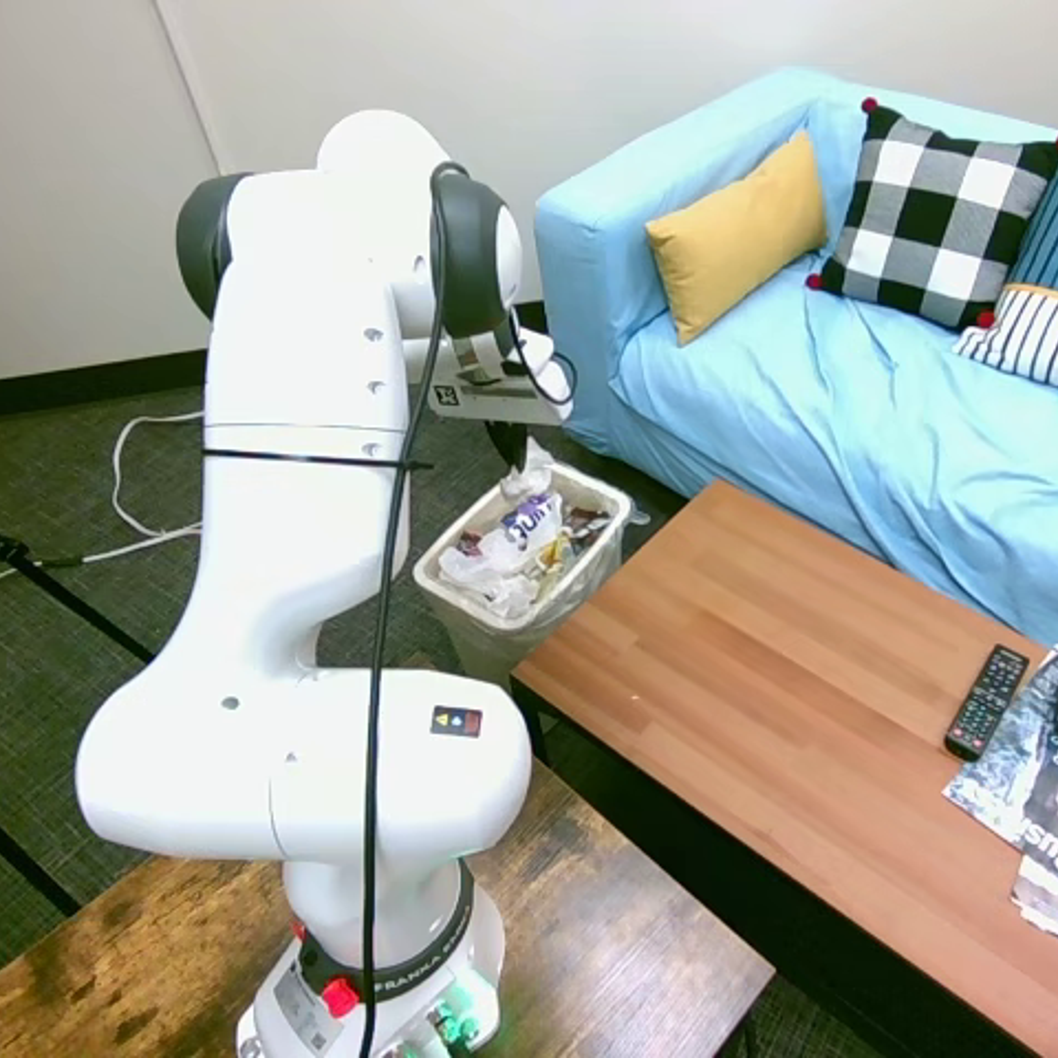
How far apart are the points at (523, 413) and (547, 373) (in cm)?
7.0
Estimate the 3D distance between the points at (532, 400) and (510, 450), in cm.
11.2
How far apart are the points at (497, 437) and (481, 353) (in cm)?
24.0
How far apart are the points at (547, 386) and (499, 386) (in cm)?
7.5
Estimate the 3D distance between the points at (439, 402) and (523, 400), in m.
0.132
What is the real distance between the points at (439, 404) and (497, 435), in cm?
8.6
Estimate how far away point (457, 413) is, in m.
1.168
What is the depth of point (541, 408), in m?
1.111
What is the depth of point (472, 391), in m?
1.134
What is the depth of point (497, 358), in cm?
96.9
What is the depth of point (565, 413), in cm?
111.6
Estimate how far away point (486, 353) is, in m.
0.958
